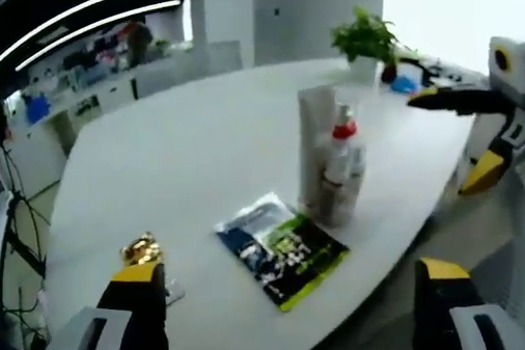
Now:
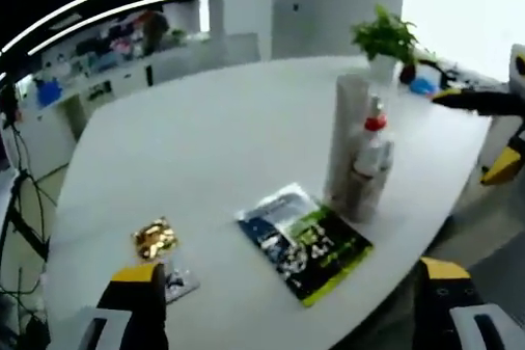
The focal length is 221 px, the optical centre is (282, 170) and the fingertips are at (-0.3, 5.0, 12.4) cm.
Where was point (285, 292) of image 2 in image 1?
[264, 298]
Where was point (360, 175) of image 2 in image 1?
[330, 183]
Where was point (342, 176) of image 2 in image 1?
[314, 184]
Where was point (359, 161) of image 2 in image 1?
[329, 170]
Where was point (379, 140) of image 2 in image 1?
[348, 148]
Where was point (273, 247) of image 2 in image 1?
[251, 256]
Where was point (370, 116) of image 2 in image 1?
[339, 124]
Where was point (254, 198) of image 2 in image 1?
[234, 209]
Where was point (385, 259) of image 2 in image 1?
[362, 262]
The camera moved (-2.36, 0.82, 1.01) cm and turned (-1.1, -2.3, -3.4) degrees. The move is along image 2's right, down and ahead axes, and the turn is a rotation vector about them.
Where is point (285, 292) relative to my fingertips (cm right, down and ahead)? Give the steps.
In image 1: (264, 298)
Lens distortion: too large to triangulate
Estimated depth ≈ 21.3 cm
Right of the camera ≈ 0.4 cm
Down from the camera ≈ 13.2 cm
Offset = (right, down, depth) - fingertips = (0.4, 13.2, 21.3) - (-0.3, 5.0, 12.4) = (0.7, 8.2, 8.9) cm
Between the fingers? no
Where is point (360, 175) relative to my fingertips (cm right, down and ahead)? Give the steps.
In image 1: (330, 183)
Lens distortion: too large to triangulate
Estimated depth ≈ 24.5 cm
Right of the camera ≈ 9.1 cm
Down from the camera ≈ 0.5 cm
Offset = (right, down, depth) - fingertips = (9.1, 0.5, 24.5) - (-0.3, 5.0, 12.4) = (9.4, -4.5, 12.1) cm
Between the fingers? no
